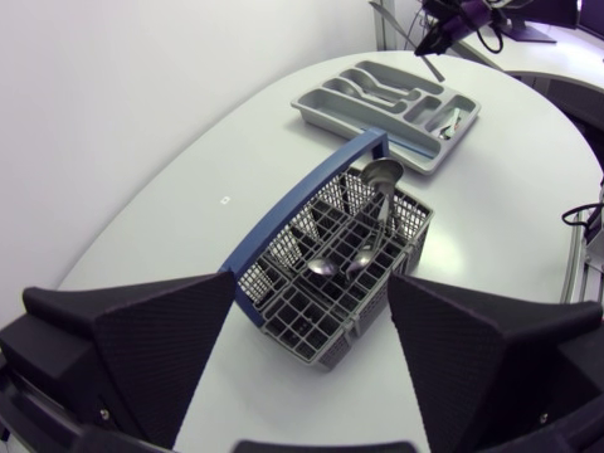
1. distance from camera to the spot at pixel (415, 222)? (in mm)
320 mm
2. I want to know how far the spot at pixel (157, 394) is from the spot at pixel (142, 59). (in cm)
71.1 cm
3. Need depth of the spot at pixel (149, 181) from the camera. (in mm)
687 mm
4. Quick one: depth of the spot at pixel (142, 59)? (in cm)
51.1 cm
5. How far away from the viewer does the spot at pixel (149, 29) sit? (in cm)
47.8 cm
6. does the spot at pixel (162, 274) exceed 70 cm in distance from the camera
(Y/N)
N
